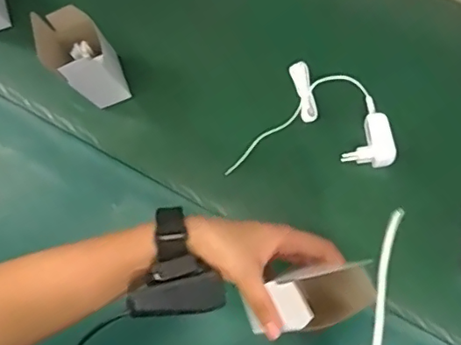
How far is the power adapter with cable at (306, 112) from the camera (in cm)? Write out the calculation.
Edge pixels: (226, 169), (395, 161)
True size ≈ 20.3 cm
Size in the image = √((395 − 226)² + (169 − 161)²) = 169 px
Focal length ≈ 540 px
Depth = focal length × true size / size in the image = 540 × 20.3 / 169 = 64.9 cm
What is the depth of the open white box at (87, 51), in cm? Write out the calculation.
Edge pixels: (34, 13), (103, 109)
True size ≈ 13.8 cm
Size in the image = √((103 − 34)² + (109 − 13)²) = 118 px
Depth = focal length × true size / size in the image = 540 × 13.8 / 118 = 63.2 cm
